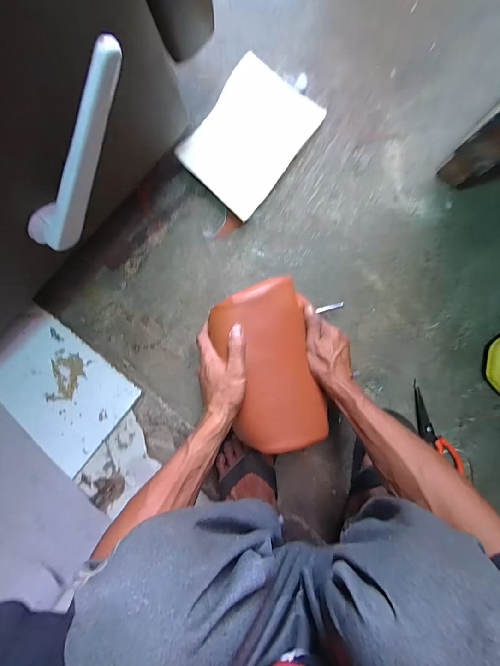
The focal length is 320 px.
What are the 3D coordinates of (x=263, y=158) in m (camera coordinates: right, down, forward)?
(0.022, -0.291, 0.524)

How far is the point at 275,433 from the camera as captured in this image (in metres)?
0.470

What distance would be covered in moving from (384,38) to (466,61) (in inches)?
5.30

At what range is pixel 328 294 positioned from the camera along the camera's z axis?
0.555m

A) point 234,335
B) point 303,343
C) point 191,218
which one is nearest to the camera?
point 234,335

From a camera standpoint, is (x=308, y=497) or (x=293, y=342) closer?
(x=293, y=342)

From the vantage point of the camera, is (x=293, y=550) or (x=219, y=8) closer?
(x=293, y=550)

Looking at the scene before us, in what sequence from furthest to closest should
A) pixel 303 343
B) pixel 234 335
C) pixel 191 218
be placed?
pixel 191 218
pixel 303 343
pixel 234 335

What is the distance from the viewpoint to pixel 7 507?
64.2cm

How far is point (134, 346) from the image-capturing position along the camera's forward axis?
1.970 feet

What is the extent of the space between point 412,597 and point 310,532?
46.4 centimetres

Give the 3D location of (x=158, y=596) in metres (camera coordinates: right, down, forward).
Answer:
(-0.057, 0.165, 0.205)

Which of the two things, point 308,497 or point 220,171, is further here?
point 308,497

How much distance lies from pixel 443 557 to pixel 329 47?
66.7 cm

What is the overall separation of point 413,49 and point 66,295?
70.4cm

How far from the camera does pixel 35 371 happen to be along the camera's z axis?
604 millimetres

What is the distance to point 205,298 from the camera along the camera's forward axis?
573 mm

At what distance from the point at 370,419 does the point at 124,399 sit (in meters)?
0.430

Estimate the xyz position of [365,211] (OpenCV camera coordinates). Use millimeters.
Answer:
(194, -206, 534)

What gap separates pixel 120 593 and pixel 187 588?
0.134 feet

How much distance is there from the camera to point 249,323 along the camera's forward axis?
460mm

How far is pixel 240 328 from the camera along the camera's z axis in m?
0.440

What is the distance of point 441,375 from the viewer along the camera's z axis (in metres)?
0.556
